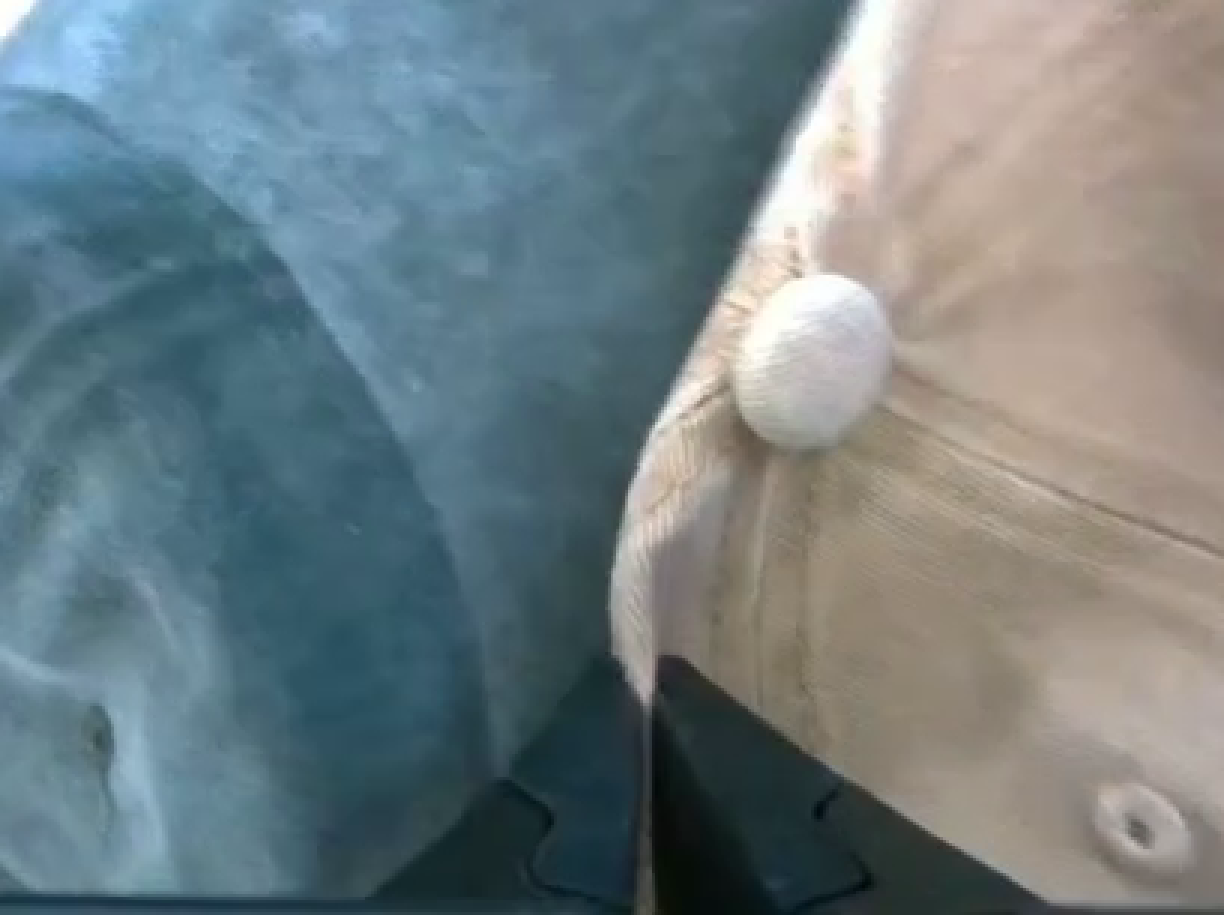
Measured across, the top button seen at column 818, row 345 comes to 1.7 centimetres.
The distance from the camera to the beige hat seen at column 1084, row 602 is 10.0 centimetres.
